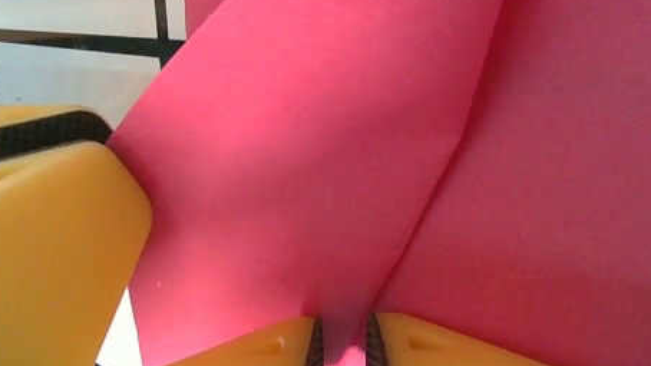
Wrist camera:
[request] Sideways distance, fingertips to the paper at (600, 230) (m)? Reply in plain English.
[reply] The left/right displacement of the paper at (600, 230) relative to the tool tip is 0.030 metres to the right.
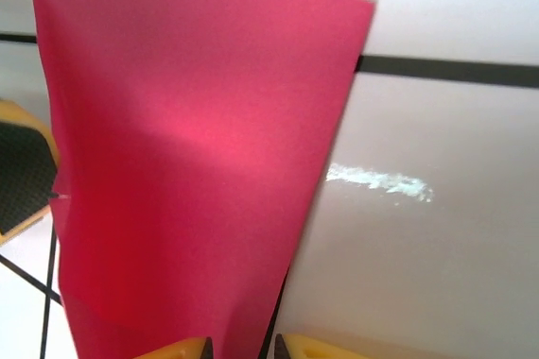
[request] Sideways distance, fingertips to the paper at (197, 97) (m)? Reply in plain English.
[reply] The left/right displacement of the paper at (197, 97) relative to the tool tip is 0.013 metres to the left.
